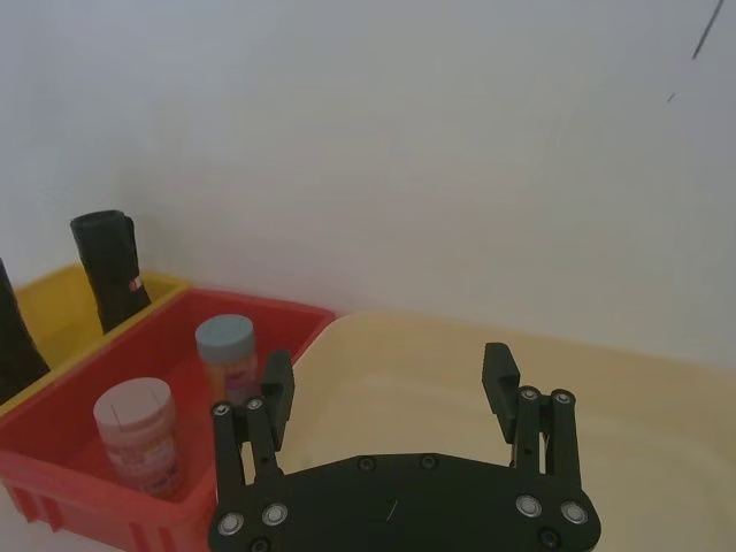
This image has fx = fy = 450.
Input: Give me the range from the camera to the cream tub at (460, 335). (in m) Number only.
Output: 0.418
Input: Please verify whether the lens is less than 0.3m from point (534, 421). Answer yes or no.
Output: Yes.
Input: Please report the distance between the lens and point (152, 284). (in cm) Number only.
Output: 50.3
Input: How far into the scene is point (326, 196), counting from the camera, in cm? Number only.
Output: 43.0
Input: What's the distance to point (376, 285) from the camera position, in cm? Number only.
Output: 45.5
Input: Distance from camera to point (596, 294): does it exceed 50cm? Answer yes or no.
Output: No.
